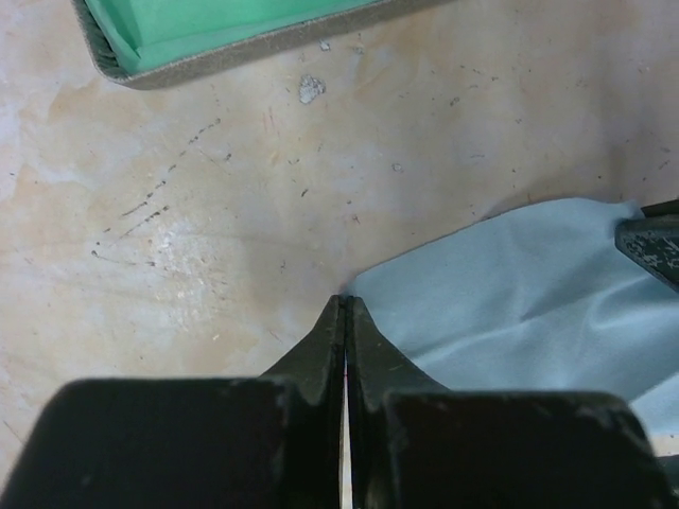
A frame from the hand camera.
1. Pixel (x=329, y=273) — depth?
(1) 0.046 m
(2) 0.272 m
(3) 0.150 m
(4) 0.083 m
(3) 0.150 m
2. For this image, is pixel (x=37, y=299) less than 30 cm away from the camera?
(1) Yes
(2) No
(1) Yes
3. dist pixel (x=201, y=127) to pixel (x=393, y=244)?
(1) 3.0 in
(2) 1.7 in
(1) 3.0 in
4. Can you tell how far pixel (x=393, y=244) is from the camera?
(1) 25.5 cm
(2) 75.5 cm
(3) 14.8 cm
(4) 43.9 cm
(3) 14.8 cm
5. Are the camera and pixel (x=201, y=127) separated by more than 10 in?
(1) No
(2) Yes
(1) No
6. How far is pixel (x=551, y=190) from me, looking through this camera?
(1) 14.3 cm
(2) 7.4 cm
(1) 14.3 cm
